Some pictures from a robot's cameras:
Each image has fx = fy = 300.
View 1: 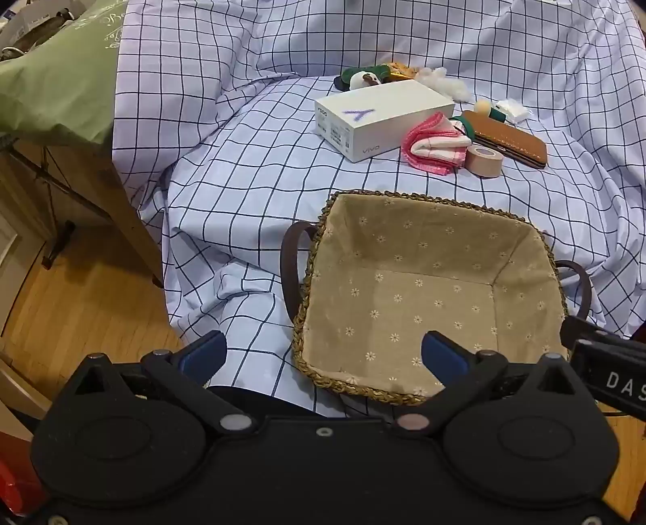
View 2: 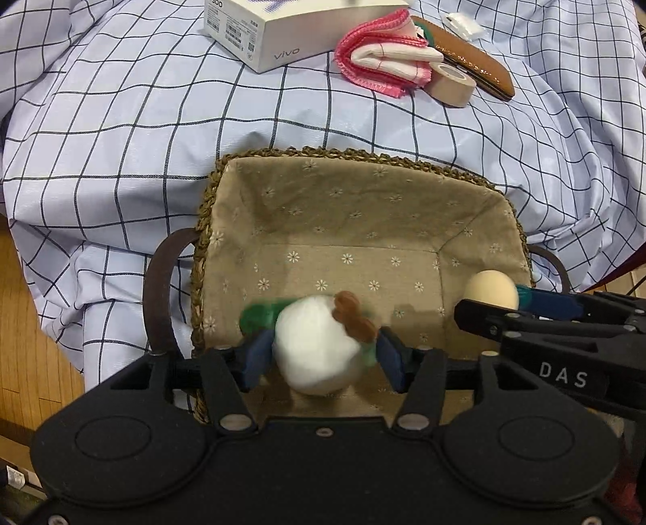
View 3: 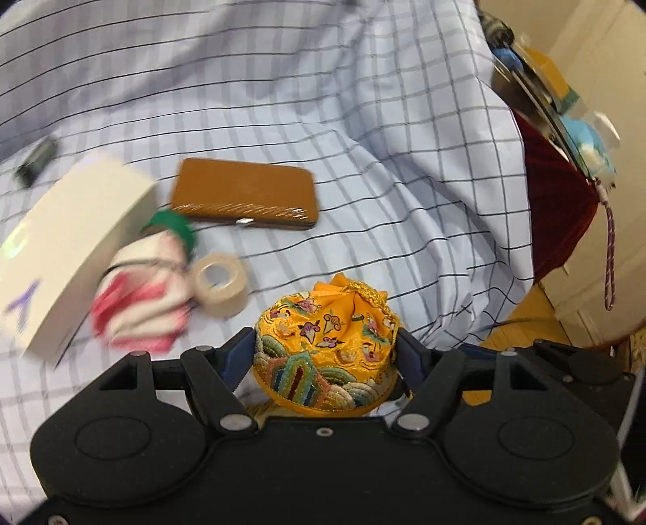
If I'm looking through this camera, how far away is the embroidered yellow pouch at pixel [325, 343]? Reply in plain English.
Roughly 5.0 inches from the viewpoint.

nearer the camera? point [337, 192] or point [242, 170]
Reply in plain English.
point [242, 170]

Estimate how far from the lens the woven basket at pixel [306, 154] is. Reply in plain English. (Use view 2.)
Roughly 6.7 inches from the viewpoint.

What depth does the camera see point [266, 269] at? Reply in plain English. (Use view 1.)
13.5 inches.

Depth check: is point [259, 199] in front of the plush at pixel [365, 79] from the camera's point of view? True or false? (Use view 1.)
true

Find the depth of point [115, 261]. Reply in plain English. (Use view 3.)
I'd say 7.6 inches.

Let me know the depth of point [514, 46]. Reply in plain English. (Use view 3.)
Roughly 11.4 inches from the viewpoint.

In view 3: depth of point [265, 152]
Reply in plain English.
About 14.1 inches from the camera.

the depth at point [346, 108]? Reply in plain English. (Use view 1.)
The depth is 13.3 inches.

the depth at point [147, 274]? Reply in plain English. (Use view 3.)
Roughly 7.0 inches from the viewpoint.

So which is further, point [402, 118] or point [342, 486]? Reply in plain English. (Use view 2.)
I'd go with point [402, 118].

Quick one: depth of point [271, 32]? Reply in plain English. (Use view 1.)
Roughly 18.4 inches from the viewpoint.

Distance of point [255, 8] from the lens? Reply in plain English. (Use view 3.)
Maybe 10.8 inches.

